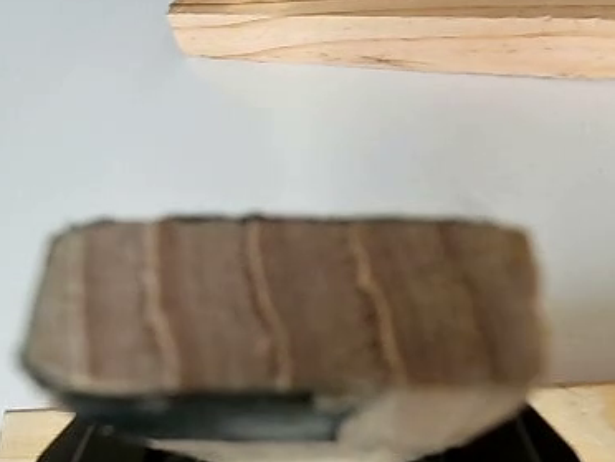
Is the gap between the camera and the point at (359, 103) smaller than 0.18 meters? No.
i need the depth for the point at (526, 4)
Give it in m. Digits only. 0.195
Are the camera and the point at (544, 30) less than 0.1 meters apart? No.
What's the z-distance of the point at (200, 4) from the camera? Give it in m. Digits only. 0.247
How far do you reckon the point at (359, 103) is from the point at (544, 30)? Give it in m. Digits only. 0.072
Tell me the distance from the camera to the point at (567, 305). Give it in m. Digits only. 0.155
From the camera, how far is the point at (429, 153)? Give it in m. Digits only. 0.200
